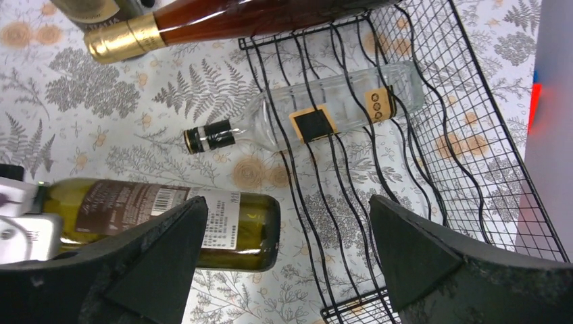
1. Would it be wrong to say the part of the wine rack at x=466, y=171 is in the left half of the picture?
yes
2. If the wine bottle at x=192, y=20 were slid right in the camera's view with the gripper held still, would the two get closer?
yes
